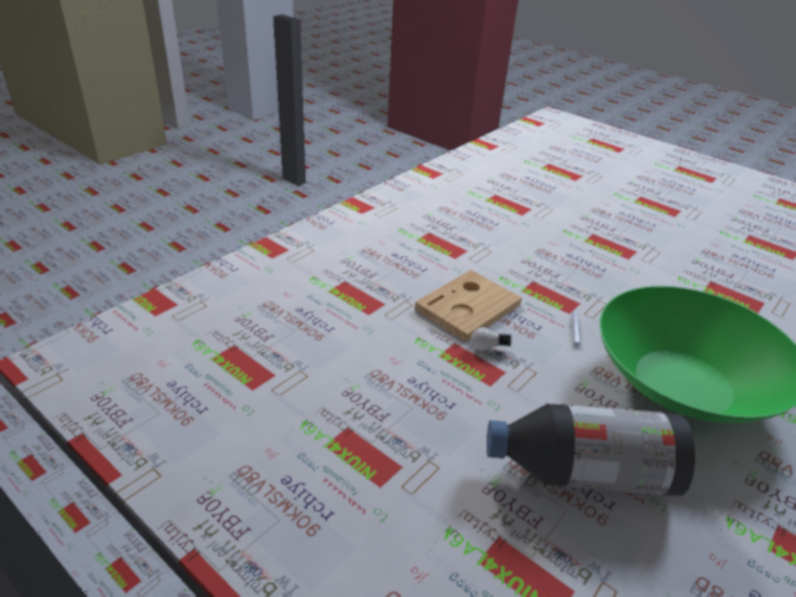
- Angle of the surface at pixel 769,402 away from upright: 46 degrees
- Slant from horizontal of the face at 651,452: 41 degrees
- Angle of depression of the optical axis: 36 degrees
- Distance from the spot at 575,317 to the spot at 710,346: 0.138 metres
